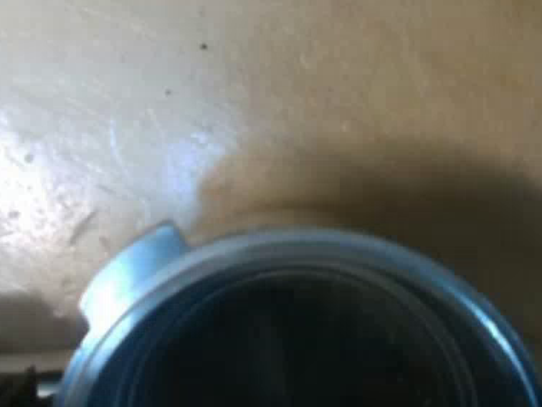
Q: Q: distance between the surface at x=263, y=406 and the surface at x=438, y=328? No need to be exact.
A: 3 cm.
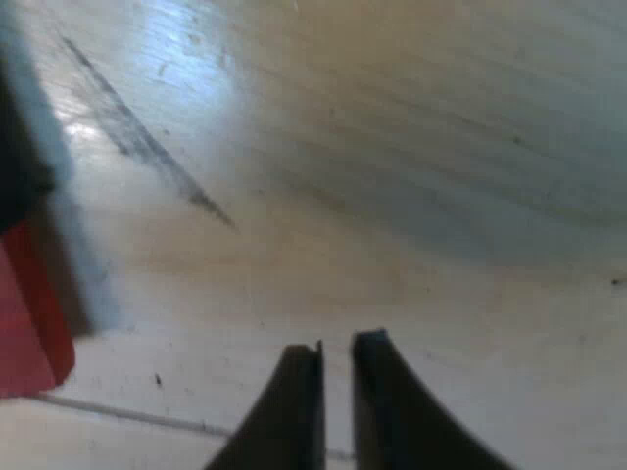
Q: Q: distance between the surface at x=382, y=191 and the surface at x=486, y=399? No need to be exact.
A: 8 cm.
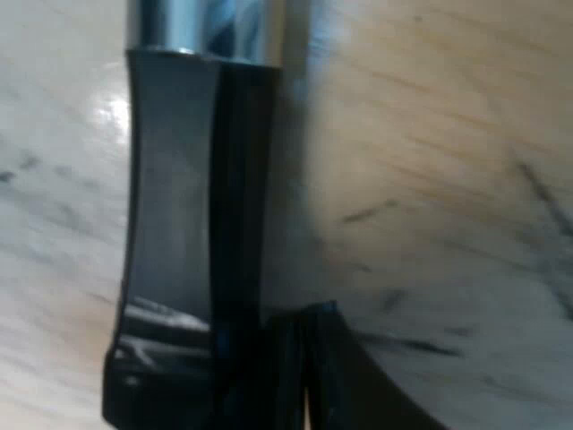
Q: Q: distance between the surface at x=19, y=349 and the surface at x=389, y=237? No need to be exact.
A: 9 cm.
